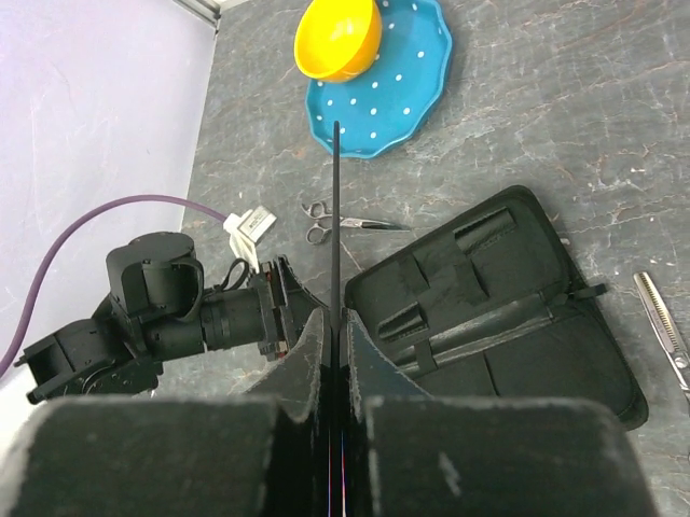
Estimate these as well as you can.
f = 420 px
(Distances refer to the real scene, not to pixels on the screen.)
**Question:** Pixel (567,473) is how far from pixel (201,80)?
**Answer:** 900 mm.

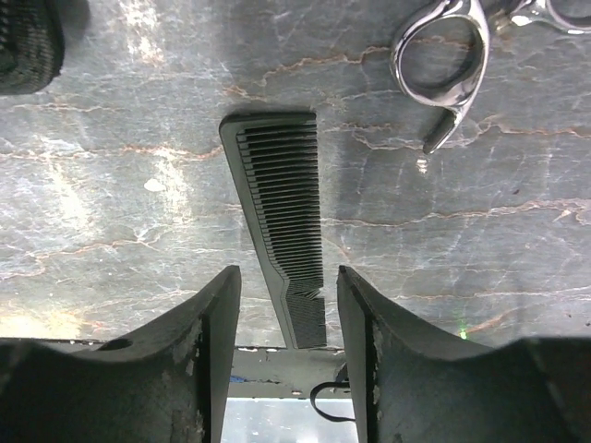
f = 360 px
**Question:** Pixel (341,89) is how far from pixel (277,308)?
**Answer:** 134 mm.

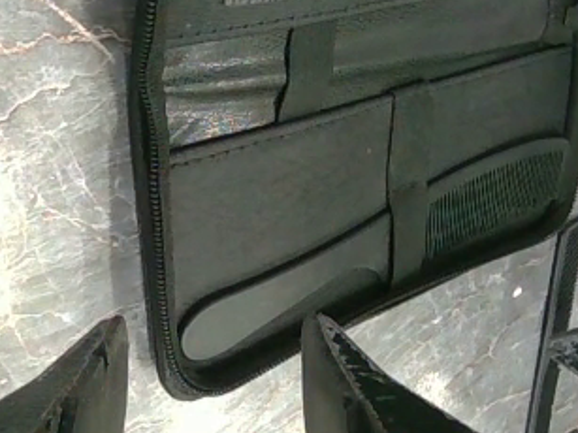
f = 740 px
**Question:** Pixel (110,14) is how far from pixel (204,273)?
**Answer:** 86 mm.

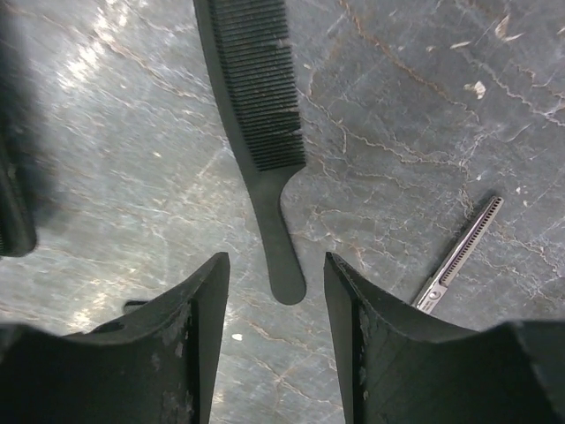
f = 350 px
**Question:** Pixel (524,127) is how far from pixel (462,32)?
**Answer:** 59 mm.

